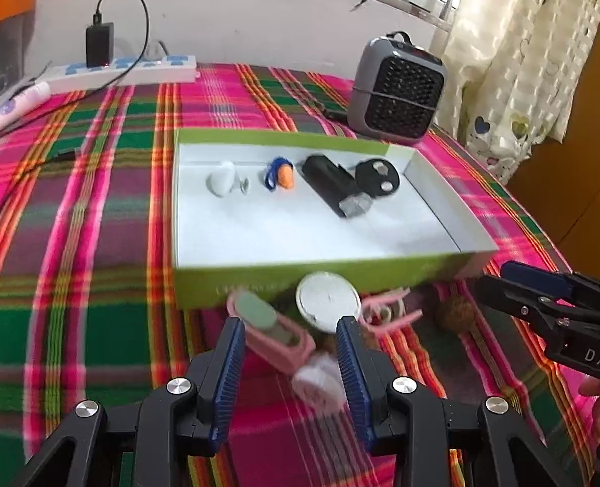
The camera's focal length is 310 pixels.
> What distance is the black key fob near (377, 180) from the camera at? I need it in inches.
10.8
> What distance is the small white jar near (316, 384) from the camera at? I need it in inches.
5.1
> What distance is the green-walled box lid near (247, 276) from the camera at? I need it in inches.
6.0
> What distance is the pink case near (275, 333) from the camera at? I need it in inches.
5.9
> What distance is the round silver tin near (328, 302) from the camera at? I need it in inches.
6.1
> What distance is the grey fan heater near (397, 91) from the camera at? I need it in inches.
13.1
